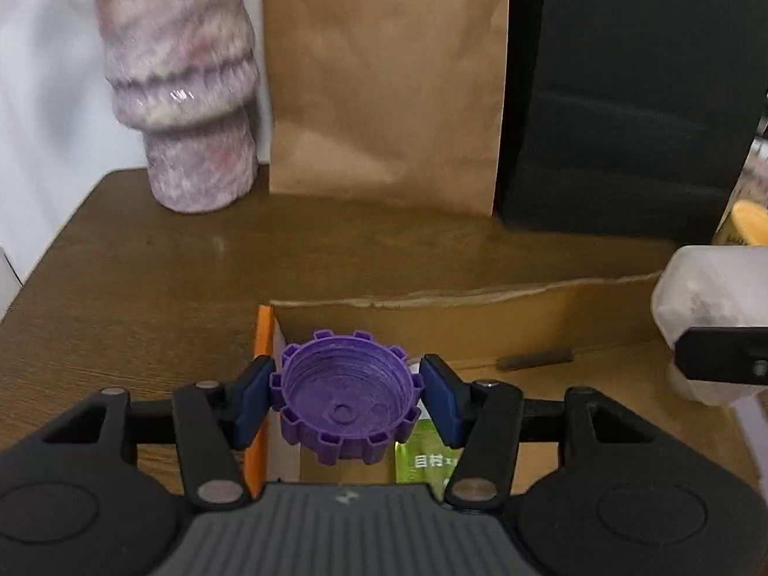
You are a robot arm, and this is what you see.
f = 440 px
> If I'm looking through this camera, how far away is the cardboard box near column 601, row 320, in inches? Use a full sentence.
From the lens, the cardboard box near column 601, row 320 is about 9.5 inches away.
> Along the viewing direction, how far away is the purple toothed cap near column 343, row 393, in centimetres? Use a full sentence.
In camera coordinates, the purple toothed cap near column 343, row 393 has a depth of 14.4 centimetres.
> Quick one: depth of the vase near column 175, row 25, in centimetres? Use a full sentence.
The estimated depth of the vase near column 175, row 25 from the camera is 25.9 centimetres.
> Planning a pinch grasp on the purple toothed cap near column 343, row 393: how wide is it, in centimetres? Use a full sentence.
The real width of the purple toothed cap near column 343, row 393 is roughly 4.6 centimetres.
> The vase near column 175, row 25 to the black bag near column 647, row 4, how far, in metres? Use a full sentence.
The 3D distance between the vase near column 175, row 25 and the black bag near column 647, row 4 comes to 0.346 metres.
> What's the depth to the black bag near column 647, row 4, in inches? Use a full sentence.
Along the camera's viewing axis, the black bag near column 647, row 4 is 8.8 inches out.
